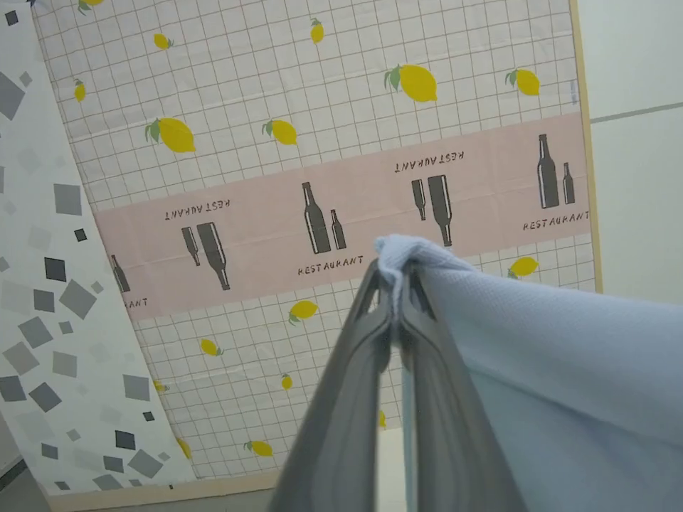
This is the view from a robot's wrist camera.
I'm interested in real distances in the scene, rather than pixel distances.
Input: What distance is there between pixel 592,71 and pixel 335,142?
Output: 0.717 m
Input: Need the closer of pixel 516,143 and pixel 213,473 to the camera.
Output: Pixel 516,143
Input: Estimate depth: pixel 70,102.
Output: 0.866 m
Input: Give an estimate of the distance between pixel 38,428 and pixel 213,473.
Output: 0.549 m
Input: How far is pixel 477,111 located from pixel 70,102?
Output: 0.974 m
Input: For this image, is pixel 592,71 less than 2 m away from the camera? (yes/no)
Output: Yes
Input: How far away does pixel 335,142 sit from the point where this was shot?
Output: 0.827 m
Input: Tell me the distance from the viewpoint to pixel 477,111.
Output: 0.778 m
